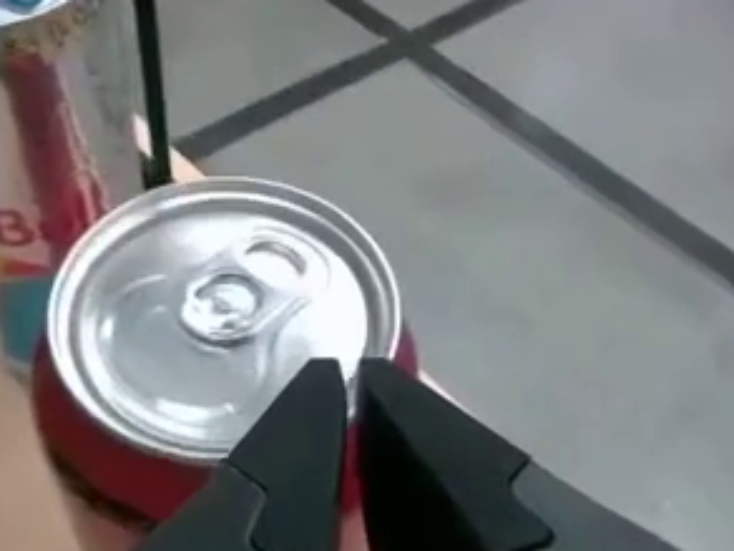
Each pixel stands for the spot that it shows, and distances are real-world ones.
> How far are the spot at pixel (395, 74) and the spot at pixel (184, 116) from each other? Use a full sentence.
A straight line from the spot at pixel (395, 74) to the spot at pixel (184, 116) would be 1.5 feet long.
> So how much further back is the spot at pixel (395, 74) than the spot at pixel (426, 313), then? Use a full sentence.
The range offset of the spot at pixel (395, 74) beyond the spot at pixel (426, 313) is 1.3 feet.
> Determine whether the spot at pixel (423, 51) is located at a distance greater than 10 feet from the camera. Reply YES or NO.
NO
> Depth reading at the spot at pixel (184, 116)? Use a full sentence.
The image puts the spot at pixel (184, 116) at a depth of 5.3 feet.
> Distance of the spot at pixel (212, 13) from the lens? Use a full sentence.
The spot at pixel (212, 13) has a depth from the camera of 6.1 feet.
